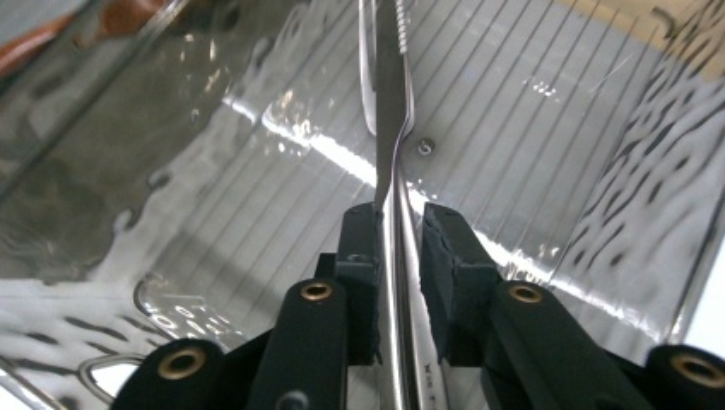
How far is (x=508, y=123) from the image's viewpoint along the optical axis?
6.82 inches

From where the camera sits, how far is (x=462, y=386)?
13.4cm

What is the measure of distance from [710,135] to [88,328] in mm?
237

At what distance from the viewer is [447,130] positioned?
173 millimetres

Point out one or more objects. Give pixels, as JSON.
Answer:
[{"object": "metal table knife", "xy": [392, 103]}]

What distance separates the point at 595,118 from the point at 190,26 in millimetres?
206

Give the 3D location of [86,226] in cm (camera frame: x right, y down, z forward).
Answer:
(-12.6, 1.0, 16.8)

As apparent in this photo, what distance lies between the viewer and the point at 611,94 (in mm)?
175

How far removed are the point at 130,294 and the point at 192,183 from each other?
0.180ft

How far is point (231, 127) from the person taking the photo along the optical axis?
0.177m

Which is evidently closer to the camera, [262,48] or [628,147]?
[628,147]

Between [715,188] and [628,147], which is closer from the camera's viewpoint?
[715,188]

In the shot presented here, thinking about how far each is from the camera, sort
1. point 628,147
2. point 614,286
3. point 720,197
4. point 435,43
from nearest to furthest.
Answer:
point 720,197
point 614,286
point 628,147
point 435,43

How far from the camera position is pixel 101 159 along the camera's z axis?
17.6 centimetres

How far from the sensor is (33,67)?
0.190m

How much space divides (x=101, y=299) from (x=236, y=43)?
136mm

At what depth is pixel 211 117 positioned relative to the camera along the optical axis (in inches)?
7.04

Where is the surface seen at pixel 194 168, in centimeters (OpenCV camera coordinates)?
(-7.8, -1.7, 17.3)
